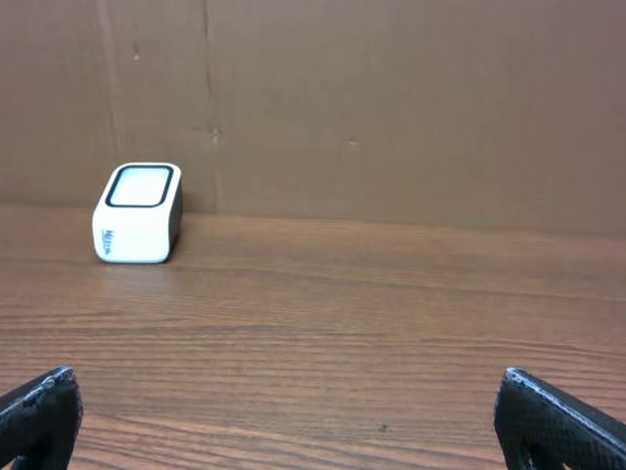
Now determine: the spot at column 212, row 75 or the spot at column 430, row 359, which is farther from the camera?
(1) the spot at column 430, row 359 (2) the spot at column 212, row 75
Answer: 2
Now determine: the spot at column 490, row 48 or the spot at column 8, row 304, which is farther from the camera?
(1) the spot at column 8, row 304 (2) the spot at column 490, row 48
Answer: 2
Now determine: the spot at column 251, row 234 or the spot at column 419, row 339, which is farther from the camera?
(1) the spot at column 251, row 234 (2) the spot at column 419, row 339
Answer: 1
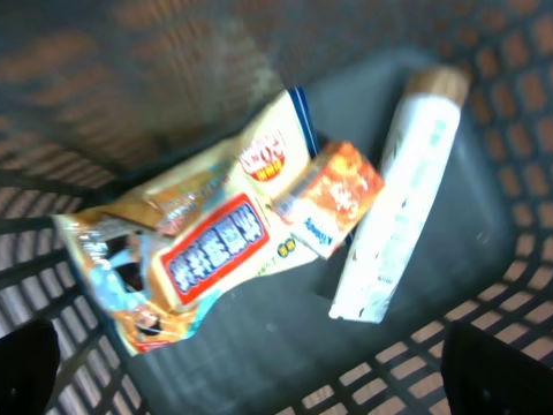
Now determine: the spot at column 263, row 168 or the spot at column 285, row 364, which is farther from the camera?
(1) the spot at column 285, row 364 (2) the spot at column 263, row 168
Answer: 1
